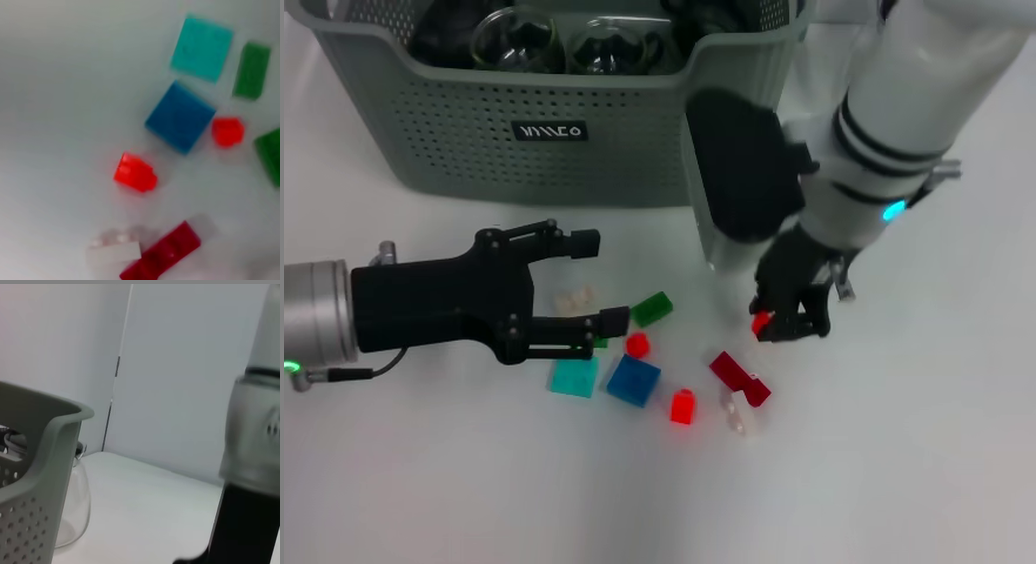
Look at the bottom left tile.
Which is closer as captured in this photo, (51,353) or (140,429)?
(51,353)

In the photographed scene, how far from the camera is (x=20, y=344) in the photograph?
624 millimetres

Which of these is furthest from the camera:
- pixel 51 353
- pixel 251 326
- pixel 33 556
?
pixel 251 326

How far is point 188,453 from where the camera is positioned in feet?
2.916

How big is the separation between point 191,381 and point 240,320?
0.506 ft

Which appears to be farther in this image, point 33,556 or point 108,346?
point 108,346

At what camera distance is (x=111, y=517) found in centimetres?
60.5

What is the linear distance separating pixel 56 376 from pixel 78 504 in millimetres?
268

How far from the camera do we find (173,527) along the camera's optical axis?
0.609m

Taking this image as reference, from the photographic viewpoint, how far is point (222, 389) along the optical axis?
0.851 meters

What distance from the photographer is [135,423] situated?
920mm

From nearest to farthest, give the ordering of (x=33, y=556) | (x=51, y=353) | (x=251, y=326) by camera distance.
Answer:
(x=33, y=556), (x=51, y=353), (x=251, y=326)

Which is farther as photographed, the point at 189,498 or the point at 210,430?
the point at 210,430

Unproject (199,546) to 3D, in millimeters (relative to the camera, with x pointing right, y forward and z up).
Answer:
(80, 563, -164)

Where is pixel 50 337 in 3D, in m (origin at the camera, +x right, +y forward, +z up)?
(-0.141, 0.683, 0.137)

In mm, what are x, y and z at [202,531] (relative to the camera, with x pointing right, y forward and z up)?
(90, 612, -157)

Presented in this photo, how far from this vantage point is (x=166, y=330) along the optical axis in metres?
0.875

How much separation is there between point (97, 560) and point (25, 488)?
265mm

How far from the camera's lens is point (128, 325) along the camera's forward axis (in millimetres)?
900

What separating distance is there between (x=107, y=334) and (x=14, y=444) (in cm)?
43.8

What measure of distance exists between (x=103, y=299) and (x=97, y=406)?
21.3cm

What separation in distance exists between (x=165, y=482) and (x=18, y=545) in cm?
54.6

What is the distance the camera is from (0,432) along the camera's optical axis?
514 mm
